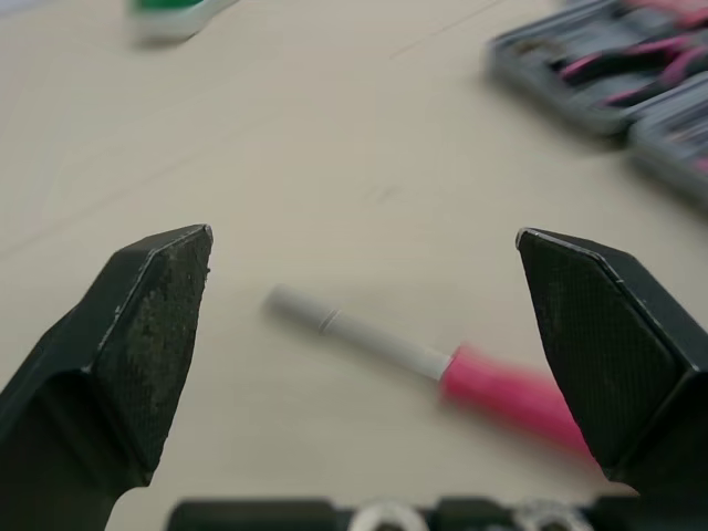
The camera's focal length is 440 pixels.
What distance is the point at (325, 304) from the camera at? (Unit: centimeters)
The depth of the point at (325, 304) is 21.1 centimeters.
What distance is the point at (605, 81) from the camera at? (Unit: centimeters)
The depth of the point at (605, 81) is 28.2 centimeters.
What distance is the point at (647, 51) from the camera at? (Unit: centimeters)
The depth of the point at (647, 51) is 28.4 centimeters.
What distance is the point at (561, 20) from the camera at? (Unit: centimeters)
The depth of the point at (561, 20) is 32.7 centimeters.
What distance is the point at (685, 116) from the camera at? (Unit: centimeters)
The depth of the point at (685, 116) is 25.2 centimeters.
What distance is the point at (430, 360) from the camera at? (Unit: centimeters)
The depth of the point at (430, 360) is 18.9 centimeters.
